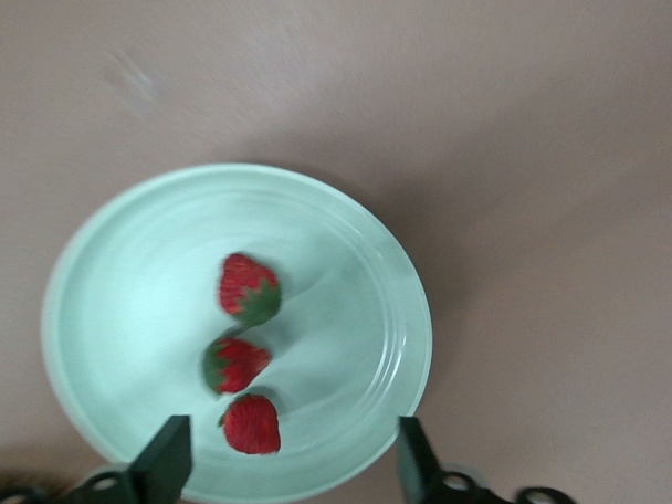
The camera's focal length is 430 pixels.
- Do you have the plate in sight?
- yep
